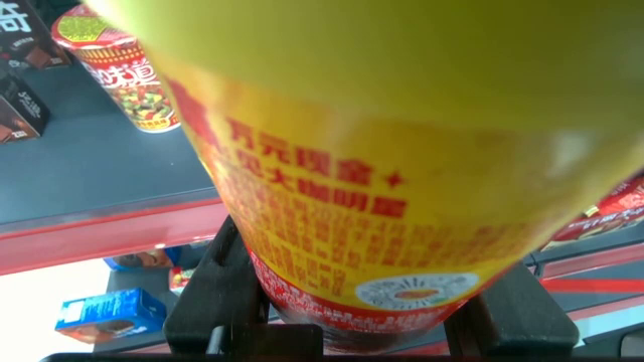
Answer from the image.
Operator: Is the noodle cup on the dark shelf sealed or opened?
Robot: It looks sealed.
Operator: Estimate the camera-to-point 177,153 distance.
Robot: Approx. 31.9 cm
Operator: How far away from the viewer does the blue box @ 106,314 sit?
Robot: Approx. 53.3 cm
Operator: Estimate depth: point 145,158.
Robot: Approx. 31.7 cm
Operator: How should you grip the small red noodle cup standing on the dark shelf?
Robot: Gently around its sides, without crushing it.
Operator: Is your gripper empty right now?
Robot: No, it is holding a yellow and red cup-shaped container.
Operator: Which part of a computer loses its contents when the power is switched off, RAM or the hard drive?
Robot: RAM
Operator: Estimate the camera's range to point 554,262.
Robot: Approx. 67.6 cm
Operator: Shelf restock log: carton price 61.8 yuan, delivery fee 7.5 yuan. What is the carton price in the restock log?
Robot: 61.8 yuan
